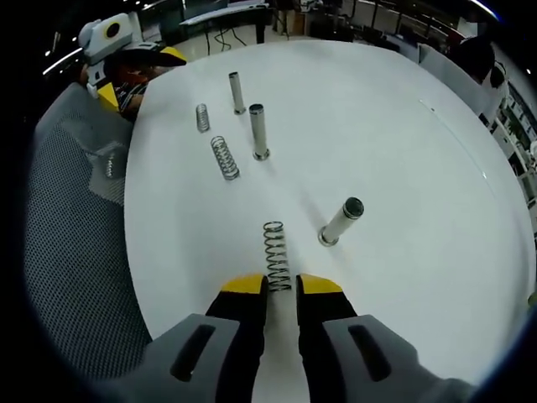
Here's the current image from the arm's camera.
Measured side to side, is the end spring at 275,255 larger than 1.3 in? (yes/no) No
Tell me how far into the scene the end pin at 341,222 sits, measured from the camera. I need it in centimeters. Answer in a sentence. From the viewpoint of this photo, the end pin at 341,222 is 9.8 cm away.
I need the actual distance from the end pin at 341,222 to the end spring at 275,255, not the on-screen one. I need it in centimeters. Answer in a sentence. The end pin at 341,222 and the end spring at 275,255 are 5.8 cm apart.
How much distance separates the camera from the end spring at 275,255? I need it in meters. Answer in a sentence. From the viewpoint of this photo, the end spring at 275,255 is 0.130 m away.
